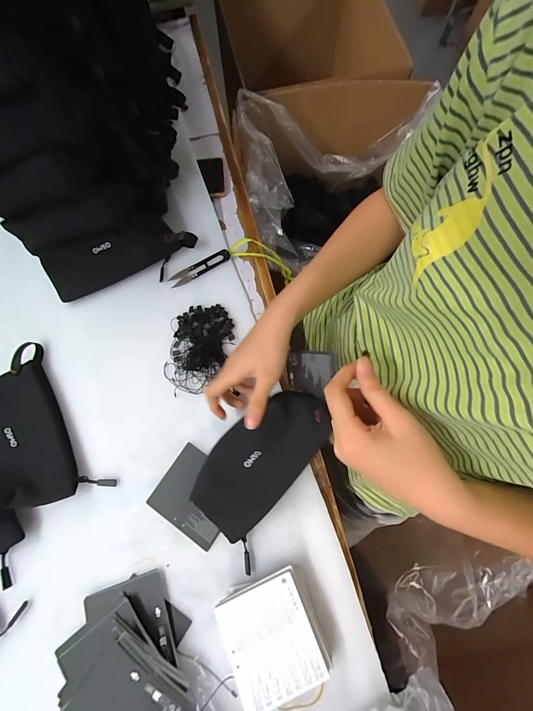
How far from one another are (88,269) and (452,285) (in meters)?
0.465

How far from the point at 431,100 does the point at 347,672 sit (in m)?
1.211

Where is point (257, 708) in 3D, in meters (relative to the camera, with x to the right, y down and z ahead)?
(-0.009, 0.354, 0.287)

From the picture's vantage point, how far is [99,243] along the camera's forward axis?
40.7 centimetres

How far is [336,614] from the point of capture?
13.17 inches

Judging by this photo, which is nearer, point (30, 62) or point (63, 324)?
point (30, 62)

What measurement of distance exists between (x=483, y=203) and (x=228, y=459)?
331mm

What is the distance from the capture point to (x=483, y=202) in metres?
0.185

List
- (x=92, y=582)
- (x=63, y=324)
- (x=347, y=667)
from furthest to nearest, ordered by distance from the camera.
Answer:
1. (x=63, y=324)
2. (x=92, y=582)
3. (x=347, y=667)

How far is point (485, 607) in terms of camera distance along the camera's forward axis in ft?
1.527

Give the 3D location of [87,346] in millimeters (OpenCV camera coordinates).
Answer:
(-260, -13, 418)

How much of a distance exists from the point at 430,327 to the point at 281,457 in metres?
0.210

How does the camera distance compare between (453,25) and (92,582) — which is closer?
(92,582)

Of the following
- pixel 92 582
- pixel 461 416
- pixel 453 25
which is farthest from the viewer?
pixel 453 25

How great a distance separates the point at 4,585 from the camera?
34.9 cm

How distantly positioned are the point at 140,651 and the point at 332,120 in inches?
45.90

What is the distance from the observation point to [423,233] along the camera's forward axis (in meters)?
0.226

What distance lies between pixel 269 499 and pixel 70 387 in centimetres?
31.8

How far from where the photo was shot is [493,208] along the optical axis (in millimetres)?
180

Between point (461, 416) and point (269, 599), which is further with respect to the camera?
point (269, 599)

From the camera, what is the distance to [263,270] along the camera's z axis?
0.458 meters

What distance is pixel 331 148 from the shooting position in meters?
0.881

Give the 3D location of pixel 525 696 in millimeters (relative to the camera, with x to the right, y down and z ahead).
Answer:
(636, 837, 694)
